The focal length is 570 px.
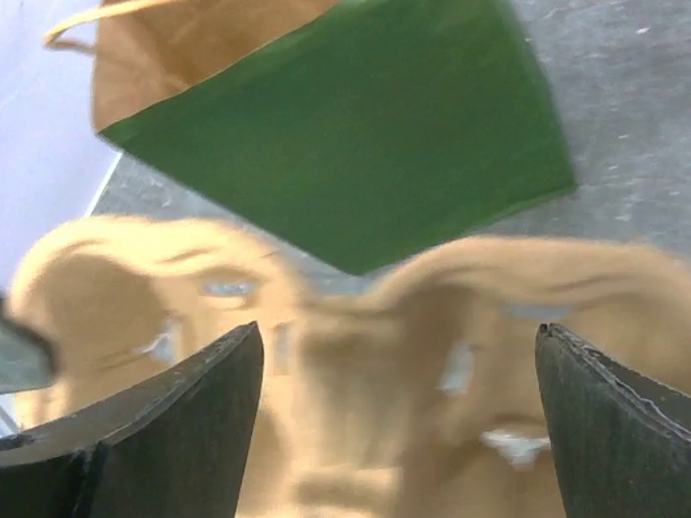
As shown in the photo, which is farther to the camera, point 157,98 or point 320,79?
point 157,98

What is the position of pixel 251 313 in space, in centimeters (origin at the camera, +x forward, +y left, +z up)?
(17.0, 2.7, -1.6)

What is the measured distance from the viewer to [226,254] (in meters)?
0.163

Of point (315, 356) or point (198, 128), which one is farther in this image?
point (198, 128)

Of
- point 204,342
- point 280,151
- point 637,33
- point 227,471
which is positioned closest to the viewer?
point 227,471

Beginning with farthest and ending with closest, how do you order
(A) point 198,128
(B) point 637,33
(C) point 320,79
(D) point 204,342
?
(B) point 637,33 > (A) point 198,128 > (C) point 320,79 > (D) point 204,342

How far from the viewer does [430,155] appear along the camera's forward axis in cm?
36.7

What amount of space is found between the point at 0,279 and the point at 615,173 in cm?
76.4

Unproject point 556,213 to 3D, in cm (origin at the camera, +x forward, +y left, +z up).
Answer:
(44.6, -17.1, 3.7)

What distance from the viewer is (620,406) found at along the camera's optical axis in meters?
0.087

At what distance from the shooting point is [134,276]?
0.581ft

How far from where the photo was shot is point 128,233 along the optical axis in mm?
168

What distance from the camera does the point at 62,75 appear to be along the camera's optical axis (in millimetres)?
765

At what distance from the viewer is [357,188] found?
388mm

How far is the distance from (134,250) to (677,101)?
0.424m

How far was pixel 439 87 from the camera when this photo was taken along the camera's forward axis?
30.9cm

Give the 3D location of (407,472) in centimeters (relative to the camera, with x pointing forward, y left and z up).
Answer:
(16.4, -1.8, -6.2)

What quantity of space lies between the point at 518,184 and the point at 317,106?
186 mm

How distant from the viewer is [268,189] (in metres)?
0.375

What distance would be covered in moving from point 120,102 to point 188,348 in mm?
199

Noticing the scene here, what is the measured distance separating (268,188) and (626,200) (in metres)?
0.268

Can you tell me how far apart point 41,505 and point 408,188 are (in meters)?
0.355

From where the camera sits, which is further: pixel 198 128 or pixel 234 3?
pixel 234 3
